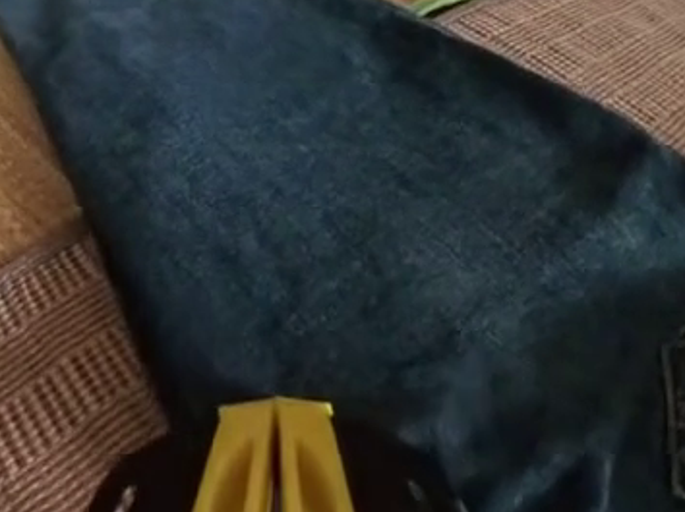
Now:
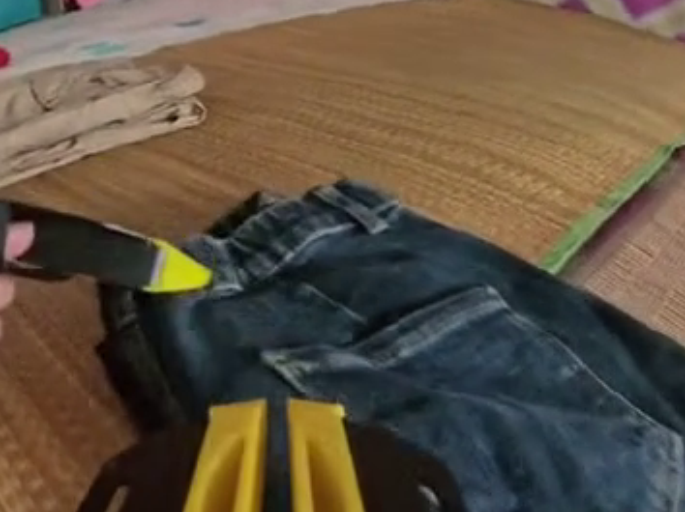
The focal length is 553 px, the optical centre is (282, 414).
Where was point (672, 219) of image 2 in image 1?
out of view
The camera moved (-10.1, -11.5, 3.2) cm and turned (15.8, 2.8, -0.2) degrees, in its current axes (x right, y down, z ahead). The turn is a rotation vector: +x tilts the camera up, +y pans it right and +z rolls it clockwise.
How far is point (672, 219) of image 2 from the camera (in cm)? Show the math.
In image 1: out of view, so can't triangulate
Depth ≈ 53.7 cm
